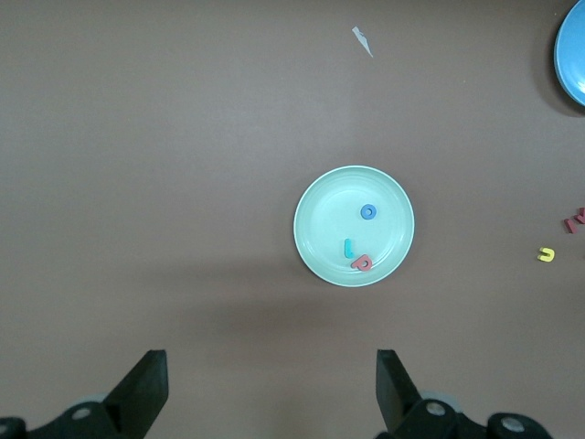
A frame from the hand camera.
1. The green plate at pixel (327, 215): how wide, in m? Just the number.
0.196
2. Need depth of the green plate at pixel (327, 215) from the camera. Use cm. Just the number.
58.5
